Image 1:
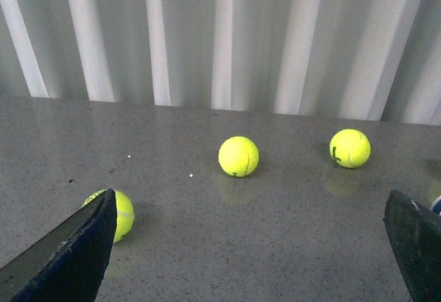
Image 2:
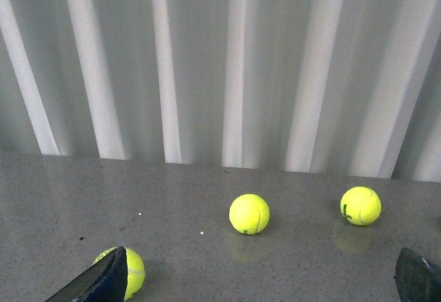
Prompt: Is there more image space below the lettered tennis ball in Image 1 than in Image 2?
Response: yes

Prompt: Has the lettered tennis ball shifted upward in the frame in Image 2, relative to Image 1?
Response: no

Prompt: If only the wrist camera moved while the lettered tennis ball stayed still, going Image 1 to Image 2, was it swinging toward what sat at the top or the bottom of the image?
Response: the top

